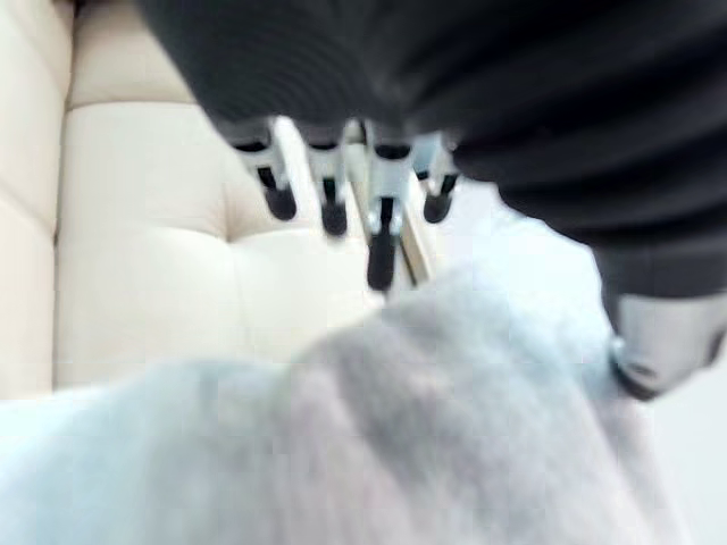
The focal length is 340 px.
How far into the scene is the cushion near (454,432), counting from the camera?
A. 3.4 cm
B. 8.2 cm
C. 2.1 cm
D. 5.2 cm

B

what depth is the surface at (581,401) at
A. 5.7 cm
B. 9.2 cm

B

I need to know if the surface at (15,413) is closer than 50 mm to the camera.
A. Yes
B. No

B

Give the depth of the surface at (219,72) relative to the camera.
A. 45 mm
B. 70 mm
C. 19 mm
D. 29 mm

B

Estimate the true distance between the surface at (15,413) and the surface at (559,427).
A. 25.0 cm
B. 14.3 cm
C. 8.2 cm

B

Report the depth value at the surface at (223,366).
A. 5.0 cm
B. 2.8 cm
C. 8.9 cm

C

